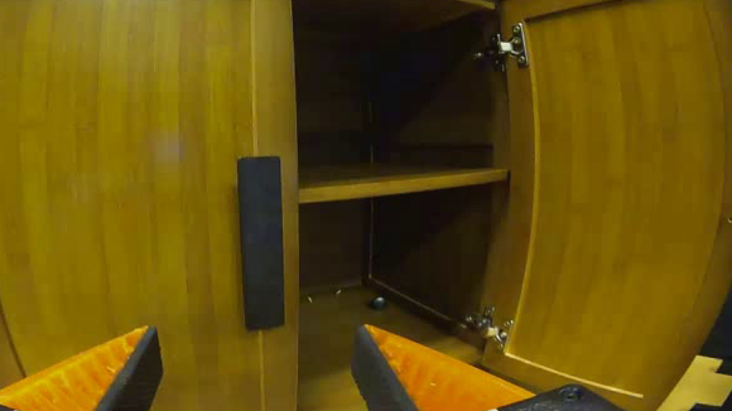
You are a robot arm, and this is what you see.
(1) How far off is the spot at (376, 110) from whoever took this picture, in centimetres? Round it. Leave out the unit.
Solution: 67
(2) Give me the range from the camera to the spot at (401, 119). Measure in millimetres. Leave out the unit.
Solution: 615
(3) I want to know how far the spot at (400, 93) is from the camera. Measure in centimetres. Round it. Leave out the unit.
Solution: 60
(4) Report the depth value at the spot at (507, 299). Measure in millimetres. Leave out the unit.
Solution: 459
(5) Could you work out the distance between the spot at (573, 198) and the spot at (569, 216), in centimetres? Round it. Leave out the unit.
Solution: 2
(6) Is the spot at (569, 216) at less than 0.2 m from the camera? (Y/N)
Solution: N.
